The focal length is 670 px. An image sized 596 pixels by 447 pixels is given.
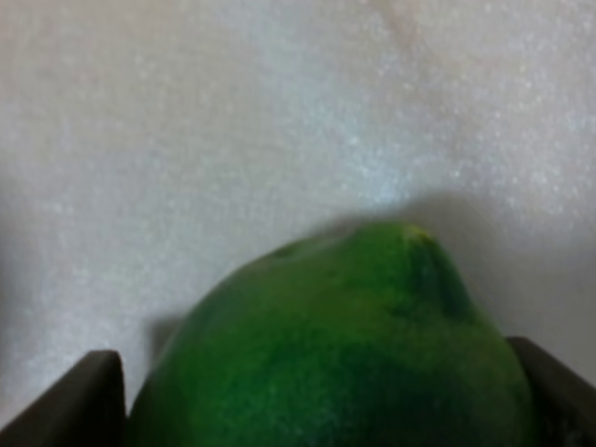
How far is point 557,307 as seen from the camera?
149 mm

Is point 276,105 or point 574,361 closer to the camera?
point 276,105

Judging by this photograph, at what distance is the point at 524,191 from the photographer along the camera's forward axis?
0.455 feet

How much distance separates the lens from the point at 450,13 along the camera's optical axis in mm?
126

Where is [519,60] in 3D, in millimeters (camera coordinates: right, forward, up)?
(42, 129, 31)

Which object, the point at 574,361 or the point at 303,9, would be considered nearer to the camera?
the point at 303,9

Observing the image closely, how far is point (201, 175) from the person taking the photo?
5.33 inches

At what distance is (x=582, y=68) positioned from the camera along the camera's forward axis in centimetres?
13.0

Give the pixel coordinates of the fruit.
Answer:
(340,373)

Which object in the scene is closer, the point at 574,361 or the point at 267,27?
the point at 267,27

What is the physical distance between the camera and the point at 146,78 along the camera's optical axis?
5.05 inches

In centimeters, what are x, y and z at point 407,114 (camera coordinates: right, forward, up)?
(2.1, 13.2, 2.1)

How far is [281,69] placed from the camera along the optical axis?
12.8 cm

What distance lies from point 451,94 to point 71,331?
0.094 metres

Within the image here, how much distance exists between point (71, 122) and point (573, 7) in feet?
0.318

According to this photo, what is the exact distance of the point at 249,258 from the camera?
0.142 m

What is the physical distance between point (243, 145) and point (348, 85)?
0.077 ft

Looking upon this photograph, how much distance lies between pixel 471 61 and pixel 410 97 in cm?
1.3
